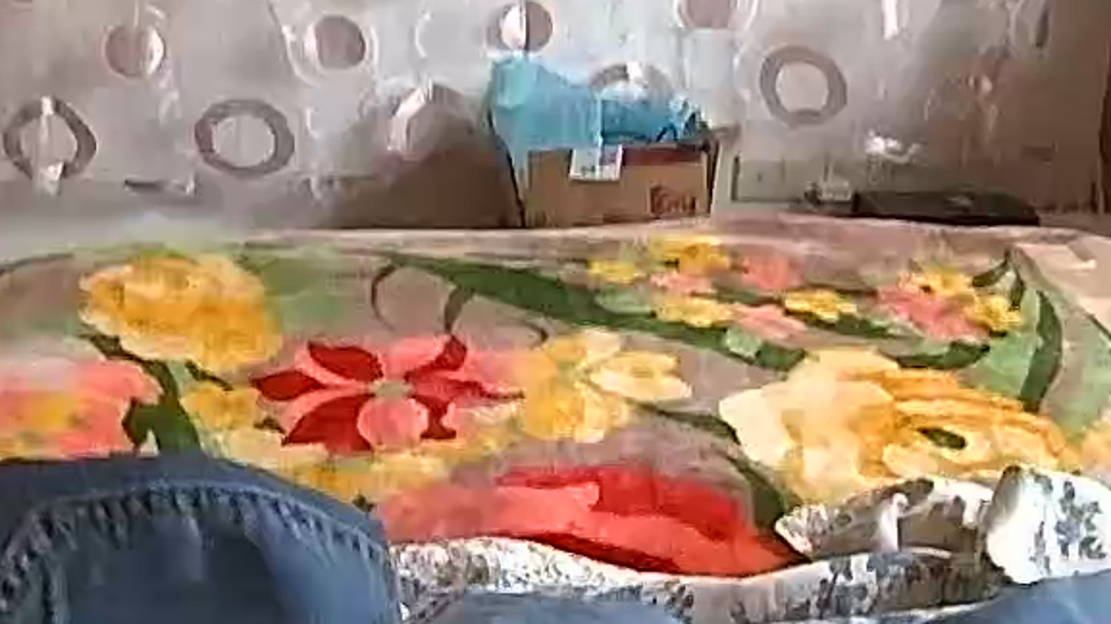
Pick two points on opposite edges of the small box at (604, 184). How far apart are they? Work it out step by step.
True span: about 30.3 cm
Opposite edges: (514, 192), (718, 176)
Span in pixels = sqrt((718 - 514)^2 + (192 - 176)^2) = 205 px
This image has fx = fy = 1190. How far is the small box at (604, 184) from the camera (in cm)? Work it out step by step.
Depth = focal length * true span / span in pixels = 1190 * 30.3 / 205 = 175.9 cm
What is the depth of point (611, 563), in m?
0.78
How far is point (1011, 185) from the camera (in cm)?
196.3
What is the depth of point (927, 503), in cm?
77.9
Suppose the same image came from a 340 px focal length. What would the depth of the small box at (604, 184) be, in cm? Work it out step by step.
Depth = focal length * true span / span in pixels = 340 * 30.3 / 205 = 50.3 cm
